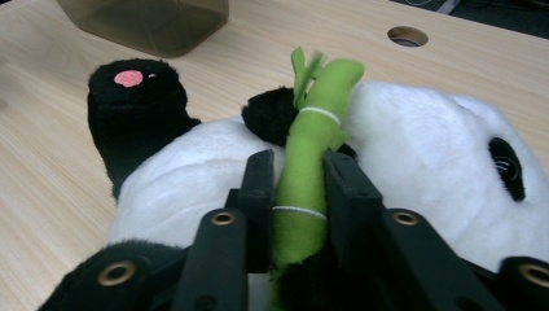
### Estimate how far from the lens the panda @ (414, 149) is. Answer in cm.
8.9 cm

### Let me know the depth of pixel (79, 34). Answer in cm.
37.4 cm

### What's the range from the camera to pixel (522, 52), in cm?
33.1 cm

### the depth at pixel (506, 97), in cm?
28.3 cm

